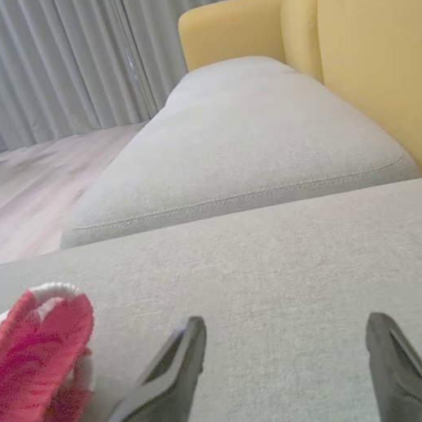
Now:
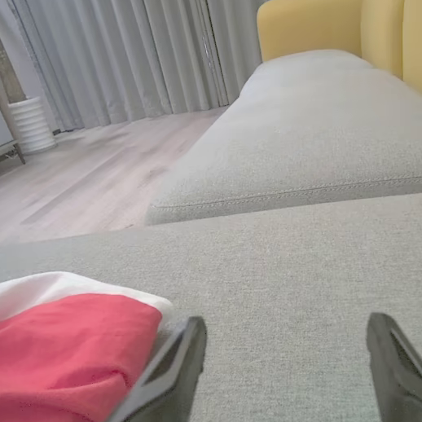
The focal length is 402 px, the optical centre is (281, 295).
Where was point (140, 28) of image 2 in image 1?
[58, 43]
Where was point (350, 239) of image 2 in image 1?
[251, 249]
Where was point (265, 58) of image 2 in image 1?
[191, 67]
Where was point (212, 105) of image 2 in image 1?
[142, 118]
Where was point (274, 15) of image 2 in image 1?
[196, 24]
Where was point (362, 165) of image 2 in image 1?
[277, 171]
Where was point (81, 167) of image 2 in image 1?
[6, 191]
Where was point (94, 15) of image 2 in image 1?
[7, 32]
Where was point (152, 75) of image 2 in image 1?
[76, 91]
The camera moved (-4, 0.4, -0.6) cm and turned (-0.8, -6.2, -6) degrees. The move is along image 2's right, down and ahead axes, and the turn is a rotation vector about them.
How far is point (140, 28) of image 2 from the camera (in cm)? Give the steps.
In image 1: (58, 43)
Lens distortion: too large to triangulate
Estimated depth ≈ 317.8 cm
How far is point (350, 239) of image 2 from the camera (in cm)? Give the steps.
In image 1: (251, 249)
Lens distortion: small
With the camera's turn undone = (251, 249) rotated by (0.8, 6.2, 6) degrees = (300, 243)
Shift in x = 300 - 350 = -50 px
Pixels from centre = 300 - 281 = 19 px
Depth = (focal length × move right - pixels from centre × move ahead) / shift = (402 × (-4) - 19 × (-0.6)) / (-50) = (-1608 - (-11.4)) / (-50) = -1596.6 / (-50) = 31.9 cm
